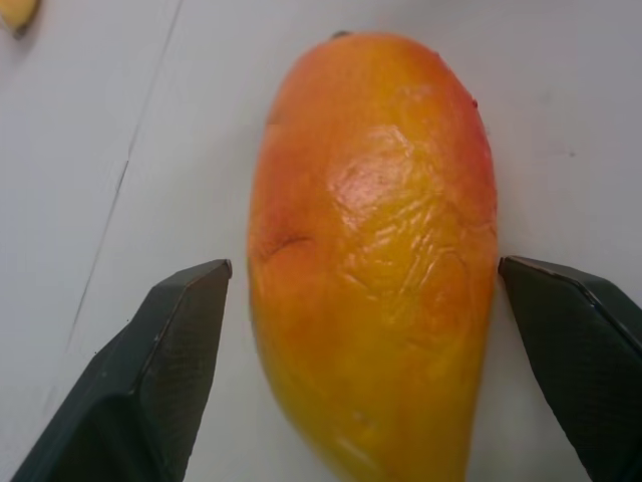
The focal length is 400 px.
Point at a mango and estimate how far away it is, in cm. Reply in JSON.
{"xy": [376, 250], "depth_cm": 6.9}
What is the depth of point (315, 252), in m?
0.075
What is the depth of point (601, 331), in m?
0.065
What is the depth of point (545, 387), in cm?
7.3
